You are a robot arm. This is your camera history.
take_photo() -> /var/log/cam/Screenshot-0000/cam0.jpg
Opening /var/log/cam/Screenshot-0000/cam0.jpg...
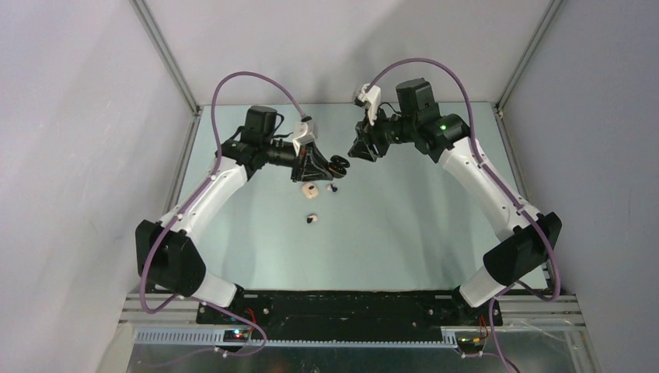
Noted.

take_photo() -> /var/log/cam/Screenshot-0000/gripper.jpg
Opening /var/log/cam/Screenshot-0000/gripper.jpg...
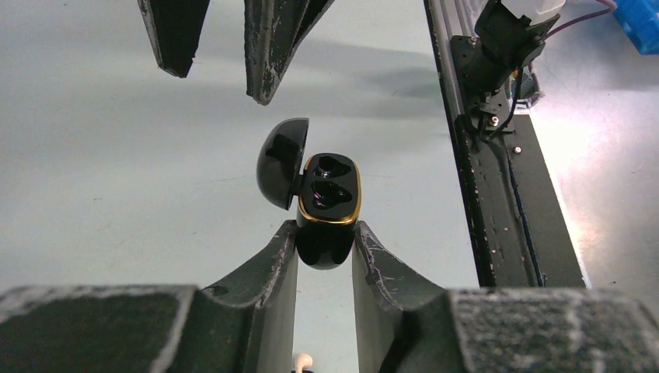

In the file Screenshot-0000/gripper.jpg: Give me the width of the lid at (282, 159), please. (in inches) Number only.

0.6

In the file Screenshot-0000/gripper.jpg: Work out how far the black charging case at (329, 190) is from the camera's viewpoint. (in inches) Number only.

4.7

